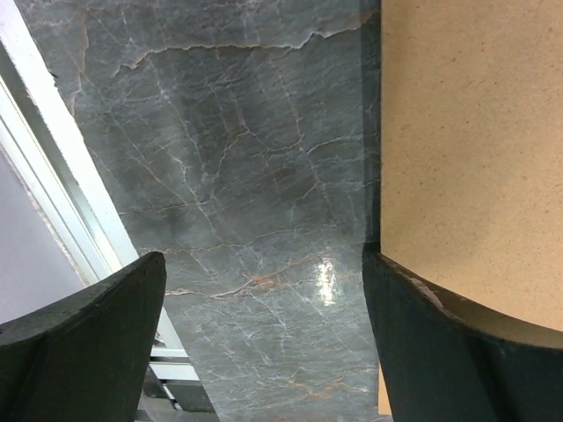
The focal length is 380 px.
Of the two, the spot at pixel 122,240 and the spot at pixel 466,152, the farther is the spot at pixel 122,240.
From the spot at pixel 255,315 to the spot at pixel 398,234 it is 3 inches.
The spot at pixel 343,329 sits 7 inches from the camera.
